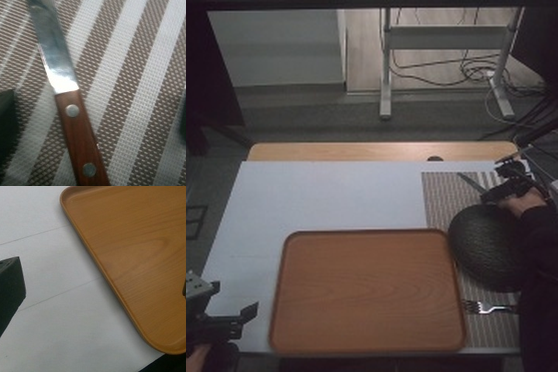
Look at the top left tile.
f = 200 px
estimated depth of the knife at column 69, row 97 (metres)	0.093
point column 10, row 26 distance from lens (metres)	0.107
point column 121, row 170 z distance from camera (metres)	0.099
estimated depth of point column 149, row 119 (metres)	0.103
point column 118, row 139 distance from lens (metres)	0.101
